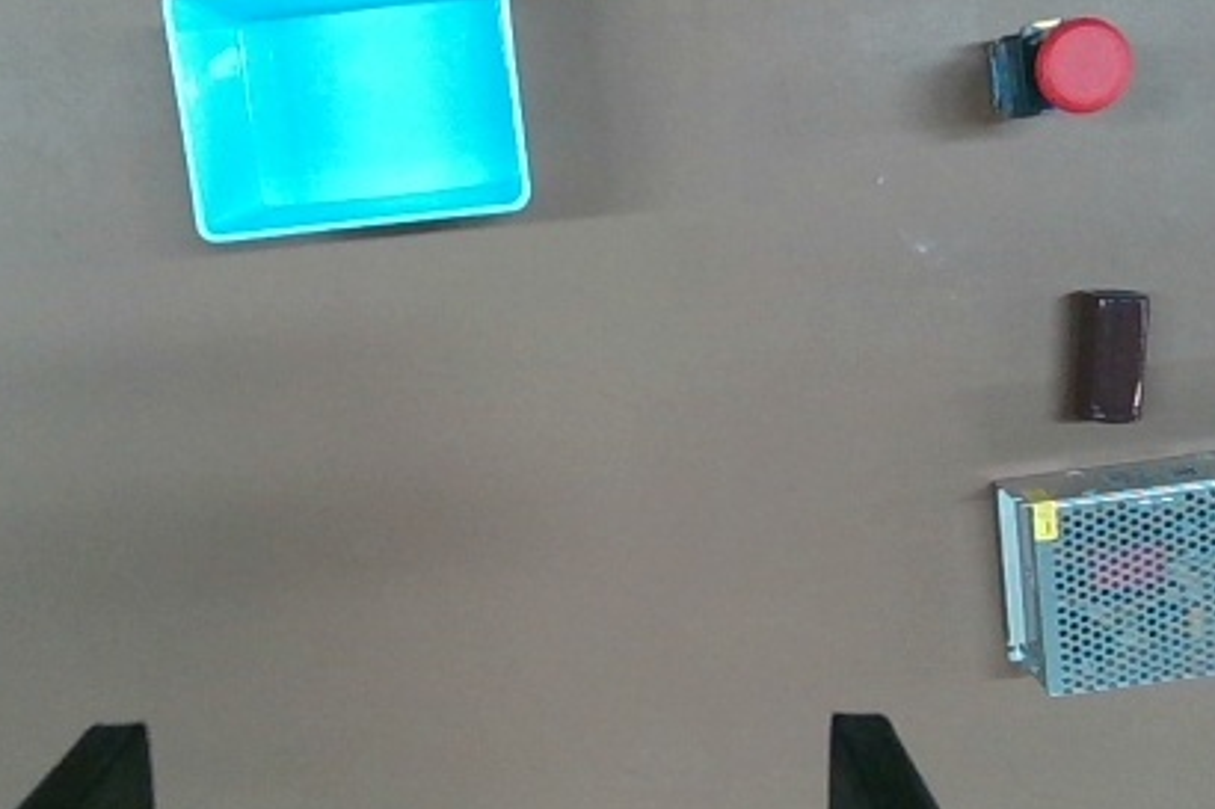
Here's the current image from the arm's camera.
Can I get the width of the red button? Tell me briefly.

About 1.5 in, judging by the image.

